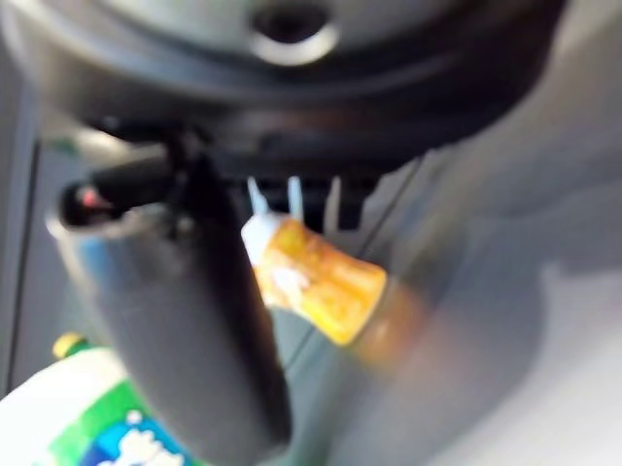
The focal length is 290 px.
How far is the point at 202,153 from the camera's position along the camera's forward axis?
0.056 metres

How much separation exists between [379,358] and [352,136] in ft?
0.375

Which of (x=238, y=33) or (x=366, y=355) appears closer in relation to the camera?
(x=238, y=33)

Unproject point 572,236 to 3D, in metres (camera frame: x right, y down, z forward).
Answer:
(0.064, -0.001, 0.071)

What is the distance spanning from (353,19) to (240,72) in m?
0.016

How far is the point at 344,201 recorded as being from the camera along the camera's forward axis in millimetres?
136

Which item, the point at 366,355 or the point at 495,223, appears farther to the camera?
the point at 366,355

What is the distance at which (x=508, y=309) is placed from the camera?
0.079 meters

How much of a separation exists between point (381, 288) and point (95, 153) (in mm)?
137

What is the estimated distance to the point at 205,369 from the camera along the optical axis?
61mm

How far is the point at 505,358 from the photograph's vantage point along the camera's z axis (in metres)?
0.072

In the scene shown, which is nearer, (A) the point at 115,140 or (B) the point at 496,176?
(A) the point at 115,140

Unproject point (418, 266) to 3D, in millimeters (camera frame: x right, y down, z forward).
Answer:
(55, 12, 147)

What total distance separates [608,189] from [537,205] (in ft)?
0.070

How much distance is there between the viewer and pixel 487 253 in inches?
3.93

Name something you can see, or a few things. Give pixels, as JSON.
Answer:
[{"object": "green tub", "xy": [88, 413]}, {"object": "orange tub", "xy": [316, 277]}]

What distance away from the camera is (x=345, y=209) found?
14.2cm

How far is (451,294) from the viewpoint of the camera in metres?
0.110
